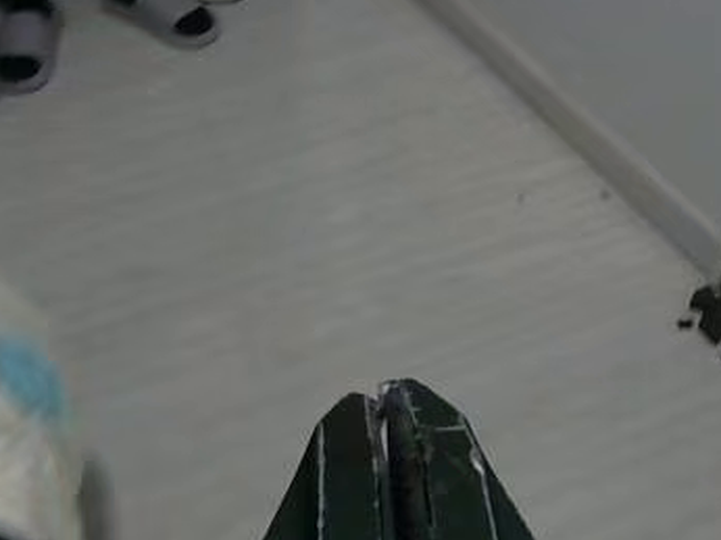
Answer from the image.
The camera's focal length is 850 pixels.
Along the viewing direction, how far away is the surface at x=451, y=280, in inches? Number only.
43.0
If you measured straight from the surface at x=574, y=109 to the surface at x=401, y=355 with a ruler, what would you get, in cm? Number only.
47.3
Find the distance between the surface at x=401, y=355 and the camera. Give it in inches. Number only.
39.6
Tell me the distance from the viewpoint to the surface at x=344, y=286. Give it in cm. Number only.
108.4
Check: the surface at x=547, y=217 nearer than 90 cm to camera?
No.
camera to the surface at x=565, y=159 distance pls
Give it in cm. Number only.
125.8
